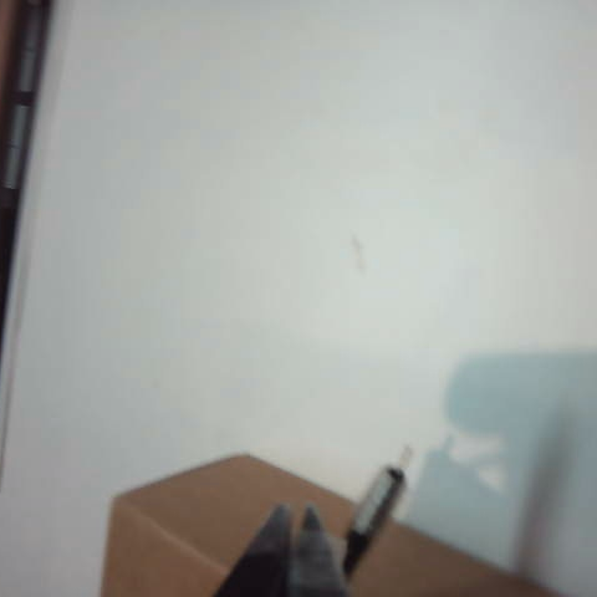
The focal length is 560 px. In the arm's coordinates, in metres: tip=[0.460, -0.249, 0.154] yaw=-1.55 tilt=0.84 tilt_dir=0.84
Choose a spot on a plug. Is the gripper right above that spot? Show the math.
Plug: pixel (377, 504)
Spot straight below the gripper: (542, 432)
Gap right in the picture ≈ -0.019 m
Gap up in the picture ≈ -0.013 m
Picture right, in the arm's axes = (cos(yaw), sin(yaw)) = (cos(-1.55), sin(-1.55)) = (0.021, -1.000)
Picture up, in the arm's axes = (-sin(yaw), cos(yaw)) = (1.000, 0.021)
Move = gap right × picture right + gap up × picture up = -0.019 × (0.021, -1.000) + (-0.013) × (1.000, 0.021) = (-0.013, 0.019) m
Target = tip + move = (0.460, -0.249) + (-0.013, 0.019) = (0.447, -0.230) m
Length of the move = √((-0.013)² + 0.019²) = 0.023 m
Lined up (within 0.02 m)? 0.023 ≥ 0.02, so no
